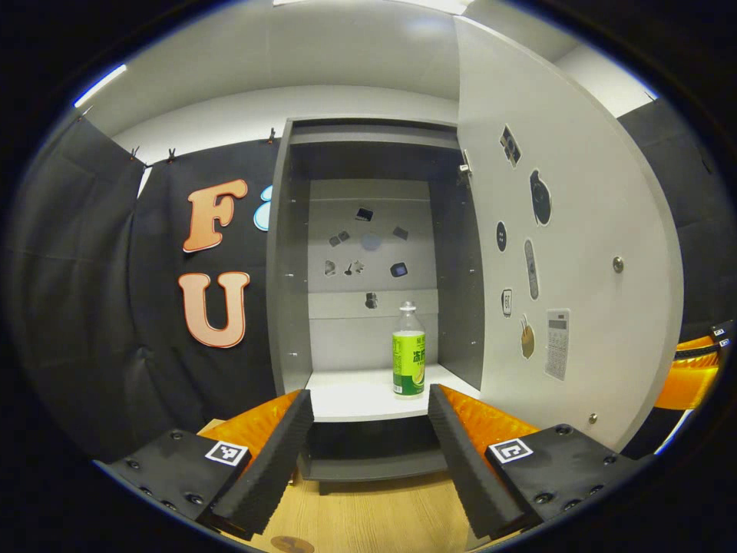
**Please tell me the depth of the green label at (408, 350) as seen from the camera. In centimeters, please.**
I'd estimate 40.9 centimeters.

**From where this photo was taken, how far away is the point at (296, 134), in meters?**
Estimated at 0.401 meters.

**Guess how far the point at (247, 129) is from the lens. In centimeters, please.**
About 90.1 centimeters from the camera.

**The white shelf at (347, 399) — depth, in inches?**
Approximately 16.6 inches.

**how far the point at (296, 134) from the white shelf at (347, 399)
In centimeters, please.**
About 60.3 centimeters, straight-line.

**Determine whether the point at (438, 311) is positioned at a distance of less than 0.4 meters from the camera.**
no

